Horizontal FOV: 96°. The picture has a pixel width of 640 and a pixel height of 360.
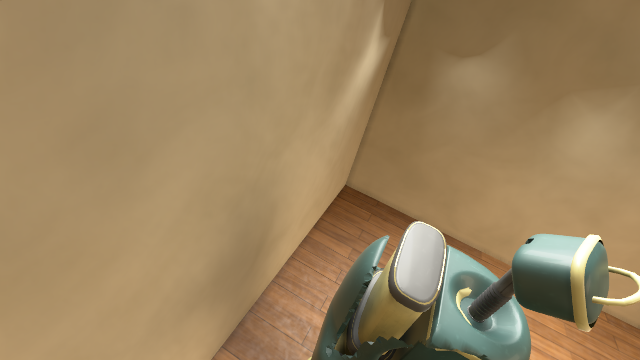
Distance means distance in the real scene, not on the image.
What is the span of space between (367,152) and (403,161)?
32.6 centimetres

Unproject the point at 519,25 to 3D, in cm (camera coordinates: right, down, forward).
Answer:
(120.1, -93.0, 175.8)

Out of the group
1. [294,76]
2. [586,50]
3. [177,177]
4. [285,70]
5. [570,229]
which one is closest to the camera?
[177,177]

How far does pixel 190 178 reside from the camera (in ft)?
2.32

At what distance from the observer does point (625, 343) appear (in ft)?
7.14

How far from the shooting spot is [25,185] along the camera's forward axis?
15.70 inches

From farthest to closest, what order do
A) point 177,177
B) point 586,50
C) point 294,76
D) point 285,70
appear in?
point 586,50 > point 294,76 > point 285,70 > point 177,177

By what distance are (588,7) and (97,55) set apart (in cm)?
227.2

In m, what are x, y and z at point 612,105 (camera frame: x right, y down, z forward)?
(1.749, -0.445, 1.745)

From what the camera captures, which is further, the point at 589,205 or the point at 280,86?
the point at 589,205

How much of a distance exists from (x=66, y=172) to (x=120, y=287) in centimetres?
34.2

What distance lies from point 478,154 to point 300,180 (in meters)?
1.50

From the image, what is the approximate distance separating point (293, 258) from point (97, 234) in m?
1.65

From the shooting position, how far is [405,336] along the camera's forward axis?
80.4 cm

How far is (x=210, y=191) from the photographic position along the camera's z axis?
81.1 centimetres

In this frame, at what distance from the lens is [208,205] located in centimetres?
83.4

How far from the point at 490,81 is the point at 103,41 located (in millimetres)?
2174

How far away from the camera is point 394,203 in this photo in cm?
277.2

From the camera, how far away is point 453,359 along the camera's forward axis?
0.65 meters

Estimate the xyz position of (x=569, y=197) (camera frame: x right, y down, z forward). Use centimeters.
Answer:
(178.2, 12.5, 208.5)

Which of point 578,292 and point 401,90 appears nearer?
point 578,292

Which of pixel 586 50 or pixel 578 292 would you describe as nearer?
pixel 578 292

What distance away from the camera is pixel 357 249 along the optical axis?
7.572ft
